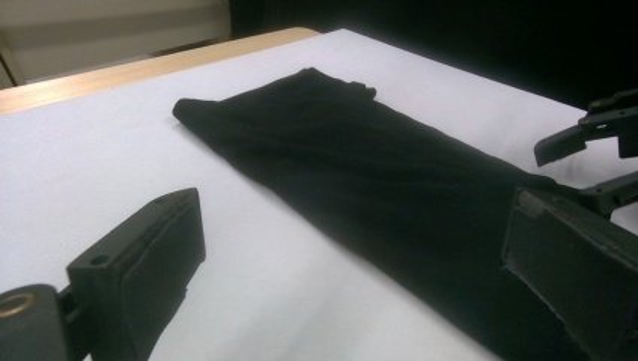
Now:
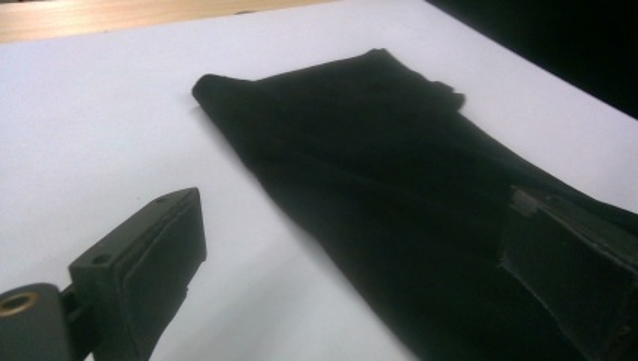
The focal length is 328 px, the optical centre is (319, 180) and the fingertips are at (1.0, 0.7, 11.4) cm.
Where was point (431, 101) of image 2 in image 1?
[351, 95]
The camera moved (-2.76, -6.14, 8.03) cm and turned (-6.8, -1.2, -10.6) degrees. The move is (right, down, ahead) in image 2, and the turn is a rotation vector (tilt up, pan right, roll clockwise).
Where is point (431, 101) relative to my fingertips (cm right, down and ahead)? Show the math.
Match in image 1: (351, 95)
Lens distortion: small
With the camera's turn undone = (351, 95) rotated by (6.8, 1.2, 10.6) degrees = (379, 60)
Parallax in x = 379 - 431 = -52 px
Pixels from centre = 379 - 319 = 60 px
Depth = (focal length * move right - pixels from centre * move ahead) / parallax = (328 * (-2.76) - 60 * 8.03) / (-52) = (-905.28 - 481.8) / (-52) = -1387.08 / (-52) = 26.7 cm
Right of the camera = (x - centre x) * depth / focal length = (431 - 319) * 26.7 / 328 = 9.1 cm
Down from the camera = (y - centre y) * depth / focal length = (101 - 180) * 26.7 / 328 = -6.4 cm
Offset = (right, down, depth) - fingertips = (9.1, -6.4, 26.7) - (1.0, 0.7, 11.4) = (8.1, -7.1, 15.3) cm
If I closed now, would that point be between the fingertips? no
